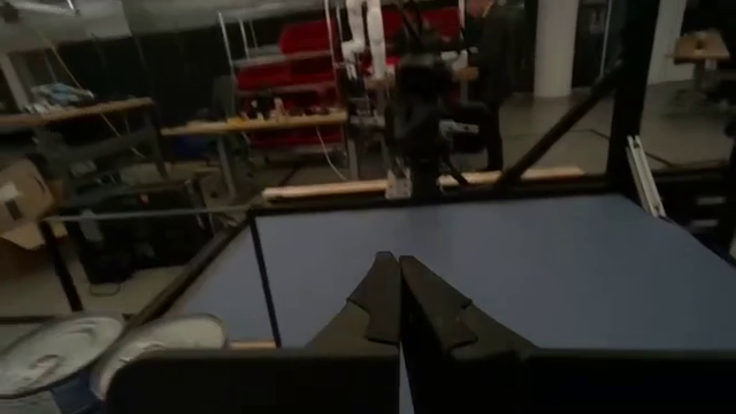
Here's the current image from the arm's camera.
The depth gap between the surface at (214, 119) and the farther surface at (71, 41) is 0.7 m.
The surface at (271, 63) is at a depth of 3.5 m.
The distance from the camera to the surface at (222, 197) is 3.3 m.
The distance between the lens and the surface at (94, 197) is 2.3 m.
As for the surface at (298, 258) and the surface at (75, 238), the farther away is the surface at (75, 238).
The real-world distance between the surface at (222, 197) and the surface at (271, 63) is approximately 1.3 m.
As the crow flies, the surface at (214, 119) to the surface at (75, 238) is 1.6 m.
